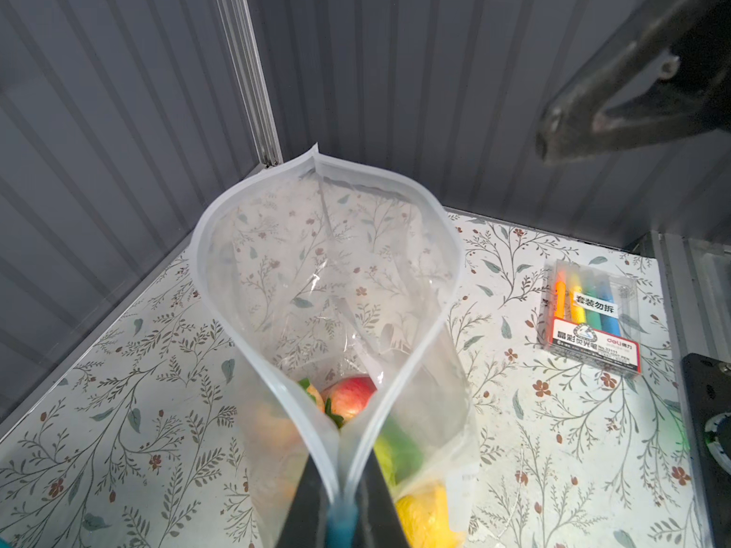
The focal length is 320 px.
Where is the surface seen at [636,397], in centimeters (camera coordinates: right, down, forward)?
(30.2, 13.0, 38.4)

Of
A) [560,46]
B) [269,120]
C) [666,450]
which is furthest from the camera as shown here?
[269,120]

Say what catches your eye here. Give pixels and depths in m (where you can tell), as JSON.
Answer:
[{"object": "zipper", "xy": [209, 223]}, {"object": "marker pack", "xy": [592, 312], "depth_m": 0.430}]

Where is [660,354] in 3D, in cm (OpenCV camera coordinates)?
(35.4, 9.1, 41.6)

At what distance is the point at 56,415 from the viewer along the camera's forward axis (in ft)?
1.195

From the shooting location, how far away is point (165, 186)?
0.514 meters

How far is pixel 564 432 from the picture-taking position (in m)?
0.361

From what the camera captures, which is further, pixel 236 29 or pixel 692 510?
pixel 236 29

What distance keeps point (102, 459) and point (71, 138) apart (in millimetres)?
368

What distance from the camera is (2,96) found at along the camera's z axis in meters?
0.306

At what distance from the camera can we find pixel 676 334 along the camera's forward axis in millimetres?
432

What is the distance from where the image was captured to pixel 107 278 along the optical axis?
46.1 cm

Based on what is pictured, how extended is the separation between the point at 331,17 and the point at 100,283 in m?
0.525

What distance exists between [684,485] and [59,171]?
2.497 ft

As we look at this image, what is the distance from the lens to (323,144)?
0.668 meters

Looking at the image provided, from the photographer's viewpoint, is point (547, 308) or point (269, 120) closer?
point (547, 308)

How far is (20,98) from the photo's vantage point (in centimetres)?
31.9

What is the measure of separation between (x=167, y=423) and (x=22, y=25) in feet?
1.428
